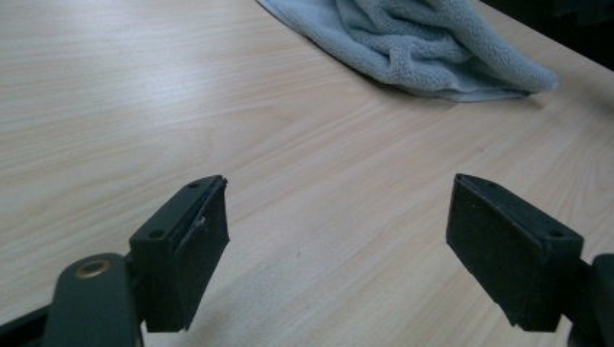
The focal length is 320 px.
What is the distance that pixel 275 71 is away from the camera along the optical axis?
0.253m

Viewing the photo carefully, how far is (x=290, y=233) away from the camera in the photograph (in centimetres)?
16.1

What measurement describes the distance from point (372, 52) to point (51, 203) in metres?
0.260

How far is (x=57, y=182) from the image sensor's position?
14.9cm

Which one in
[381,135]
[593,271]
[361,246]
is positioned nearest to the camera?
[593,271]

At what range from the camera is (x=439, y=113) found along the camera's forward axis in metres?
0.273

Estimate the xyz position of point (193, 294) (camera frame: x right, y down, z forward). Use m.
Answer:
(-0.027, 0.029, 0.074)

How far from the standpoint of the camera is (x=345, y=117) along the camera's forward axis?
23.5 cm

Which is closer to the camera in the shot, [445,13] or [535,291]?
[535,291]

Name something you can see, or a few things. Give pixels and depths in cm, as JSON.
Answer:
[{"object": "towel", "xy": [426, 44], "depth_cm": 27.8}]

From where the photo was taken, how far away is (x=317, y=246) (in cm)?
16.0

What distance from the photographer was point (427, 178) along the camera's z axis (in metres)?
0.214

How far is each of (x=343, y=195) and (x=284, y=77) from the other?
0.118m

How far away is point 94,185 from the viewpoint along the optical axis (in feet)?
0.502

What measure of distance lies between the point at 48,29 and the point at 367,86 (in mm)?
241

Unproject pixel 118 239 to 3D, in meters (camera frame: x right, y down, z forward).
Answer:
(-0.084, 0.029, 0.139)

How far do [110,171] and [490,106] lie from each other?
320mm

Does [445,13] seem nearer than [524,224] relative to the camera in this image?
No
